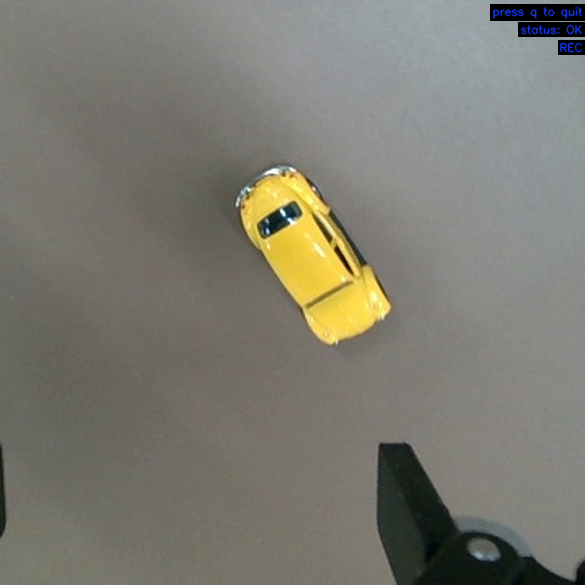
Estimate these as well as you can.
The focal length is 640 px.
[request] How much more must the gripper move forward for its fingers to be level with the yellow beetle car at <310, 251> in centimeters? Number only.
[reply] 17.9
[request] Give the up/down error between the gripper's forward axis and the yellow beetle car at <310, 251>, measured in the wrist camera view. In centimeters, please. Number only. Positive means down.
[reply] -2.7
